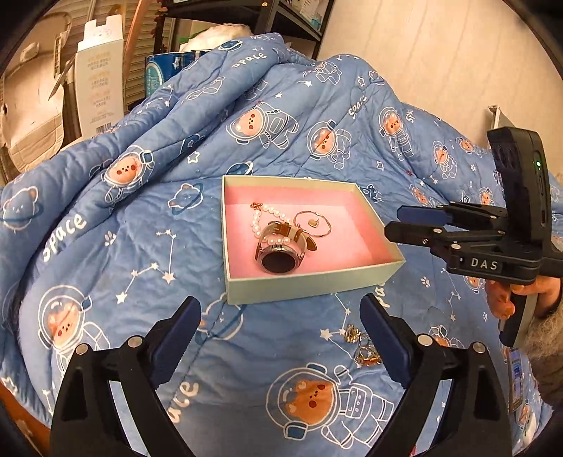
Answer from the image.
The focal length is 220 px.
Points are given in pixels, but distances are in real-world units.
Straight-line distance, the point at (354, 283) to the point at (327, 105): 31cm.
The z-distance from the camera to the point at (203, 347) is 16cm.
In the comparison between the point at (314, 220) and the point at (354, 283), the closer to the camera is the point at (354, 283).
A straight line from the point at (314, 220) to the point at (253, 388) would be 23cm long.
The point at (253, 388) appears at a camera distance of 15cm.
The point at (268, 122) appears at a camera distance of 30cm.
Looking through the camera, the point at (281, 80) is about 34cm away.
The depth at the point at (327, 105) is 33cm.
